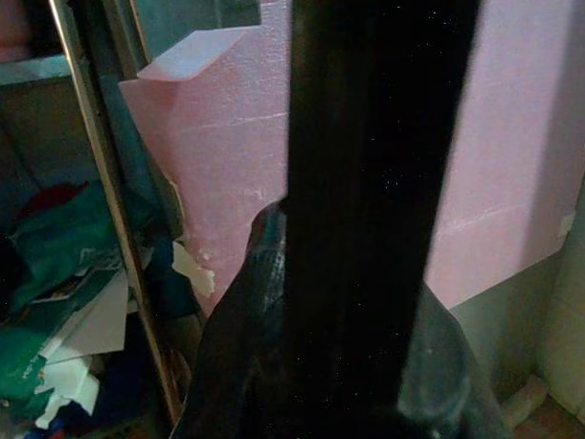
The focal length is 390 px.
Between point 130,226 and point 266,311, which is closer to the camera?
point 266,311

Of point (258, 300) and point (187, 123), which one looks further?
point (187, 123)

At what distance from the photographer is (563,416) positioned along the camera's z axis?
0.846 meters

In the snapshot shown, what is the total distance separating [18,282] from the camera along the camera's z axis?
22.55 inches

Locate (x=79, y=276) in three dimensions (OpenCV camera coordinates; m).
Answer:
(-0.343, 0.092, 0.628)

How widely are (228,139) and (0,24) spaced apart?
1.100 ft

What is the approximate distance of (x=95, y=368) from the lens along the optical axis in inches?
22.33

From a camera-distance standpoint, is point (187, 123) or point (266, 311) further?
point (187, 123)

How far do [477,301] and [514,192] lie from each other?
16.9cm

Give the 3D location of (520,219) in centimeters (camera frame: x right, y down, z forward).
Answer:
(29.9, -0.1, 50.9)

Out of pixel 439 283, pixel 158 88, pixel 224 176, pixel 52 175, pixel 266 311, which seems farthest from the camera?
pixel 52 175

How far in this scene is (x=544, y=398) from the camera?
86.8 centimetres

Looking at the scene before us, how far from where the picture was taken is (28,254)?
0.595m

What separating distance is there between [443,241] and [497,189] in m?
0.090

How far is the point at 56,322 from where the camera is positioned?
551 millimetres

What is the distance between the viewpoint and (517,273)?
1.895 ft

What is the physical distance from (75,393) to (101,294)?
0.147 meters

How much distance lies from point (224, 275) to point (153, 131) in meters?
0.140

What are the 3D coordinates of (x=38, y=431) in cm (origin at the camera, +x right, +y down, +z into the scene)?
(-38.8, 32.4, 59.7)

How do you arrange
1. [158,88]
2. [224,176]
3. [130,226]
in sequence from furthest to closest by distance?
[130,226]
[224,176]
[158,88]

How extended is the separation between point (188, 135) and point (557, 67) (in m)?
0.396

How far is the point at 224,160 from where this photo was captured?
300 mm

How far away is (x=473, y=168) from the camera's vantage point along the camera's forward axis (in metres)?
0.421
